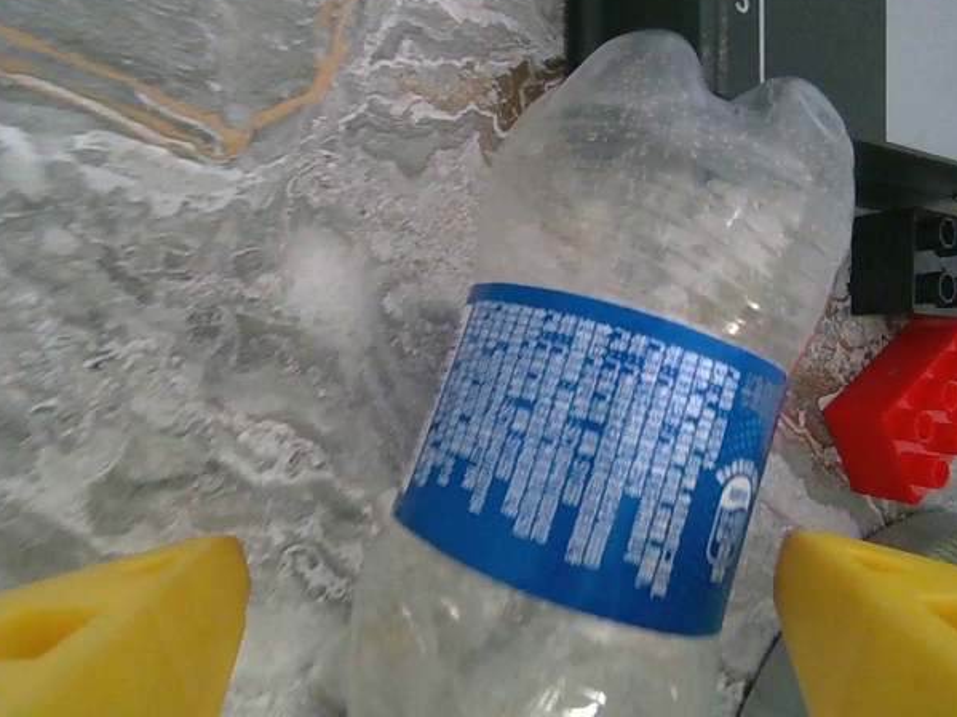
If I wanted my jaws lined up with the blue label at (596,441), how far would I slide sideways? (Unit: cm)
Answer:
1.2 centimeters right
